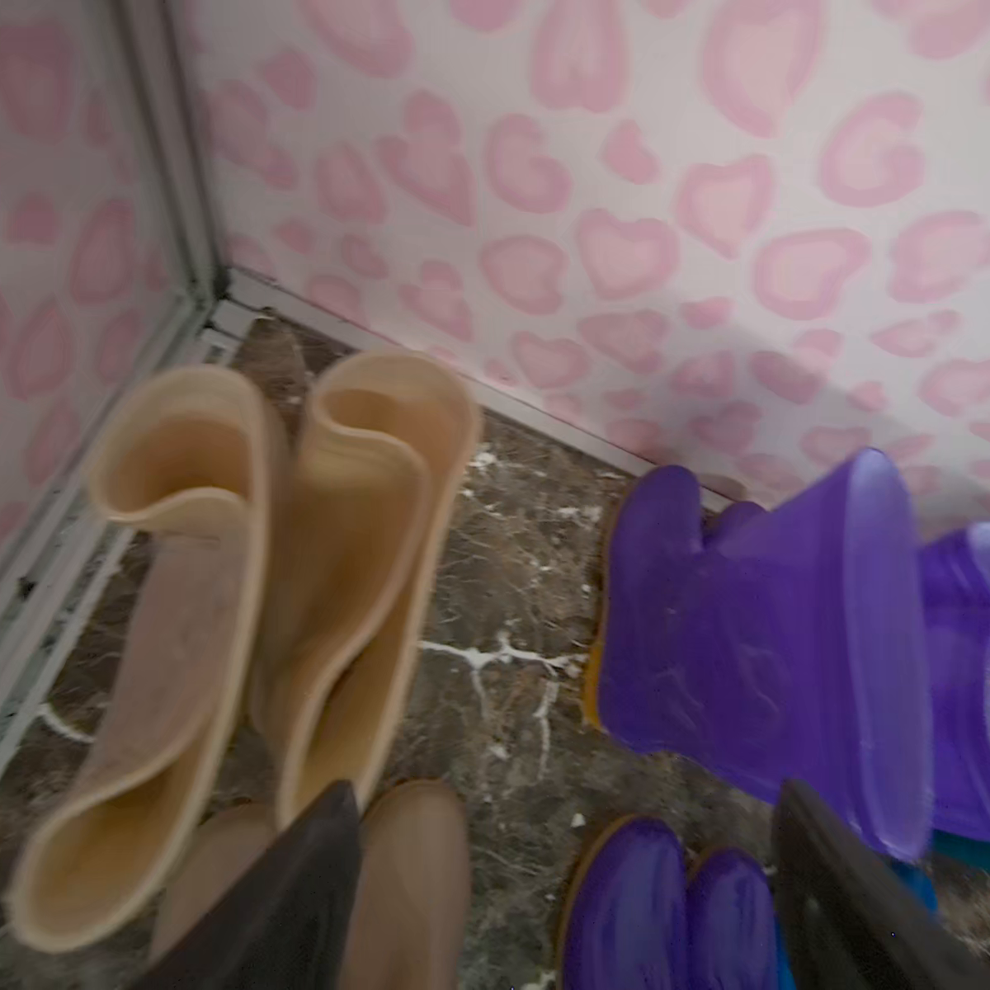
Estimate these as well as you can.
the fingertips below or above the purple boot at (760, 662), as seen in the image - Below
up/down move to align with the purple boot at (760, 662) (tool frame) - Down by 0.116 metres
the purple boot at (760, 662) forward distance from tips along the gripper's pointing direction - 0.158 metres
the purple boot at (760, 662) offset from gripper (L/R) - Right by 0.102 metres
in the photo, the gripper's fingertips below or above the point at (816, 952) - Above
